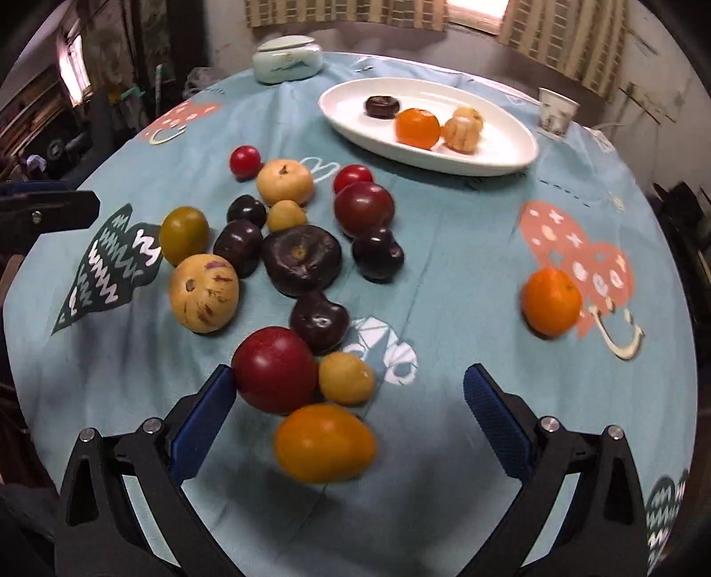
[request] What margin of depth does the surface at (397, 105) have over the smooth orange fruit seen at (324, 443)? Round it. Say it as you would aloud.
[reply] seven inches
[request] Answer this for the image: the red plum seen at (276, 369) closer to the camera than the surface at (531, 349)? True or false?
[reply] true
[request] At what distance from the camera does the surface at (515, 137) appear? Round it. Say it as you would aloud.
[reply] ten inches
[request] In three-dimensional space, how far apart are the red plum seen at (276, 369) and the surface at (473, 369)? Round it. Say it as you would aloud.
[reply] three inches
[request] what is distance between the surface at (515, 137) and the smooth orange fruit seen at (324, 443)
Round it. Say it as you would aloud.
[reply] fourteen inches
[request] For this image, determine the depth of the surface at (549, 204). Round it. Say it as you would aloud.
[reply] eight inches
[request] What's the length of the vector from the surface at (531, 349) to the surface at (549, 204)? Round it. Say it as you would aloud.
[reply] seven inches
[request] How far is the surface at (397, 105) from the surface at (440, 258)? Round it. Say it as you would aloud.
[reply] eight inches
